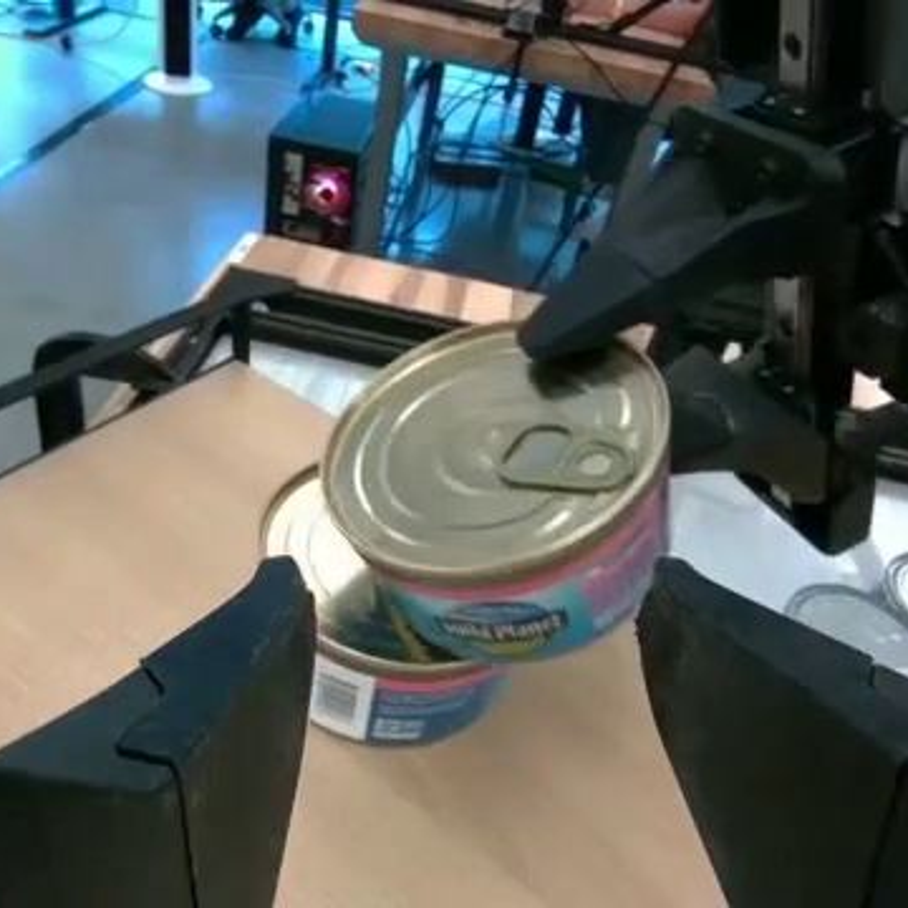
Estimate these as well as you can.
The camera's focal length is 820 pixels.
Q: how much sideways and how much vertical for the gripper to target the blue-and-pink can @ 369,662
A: 0.018 m left, 0.064 m down
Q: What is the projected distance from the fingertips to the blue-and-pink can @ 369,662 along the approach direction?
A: 0.083 m
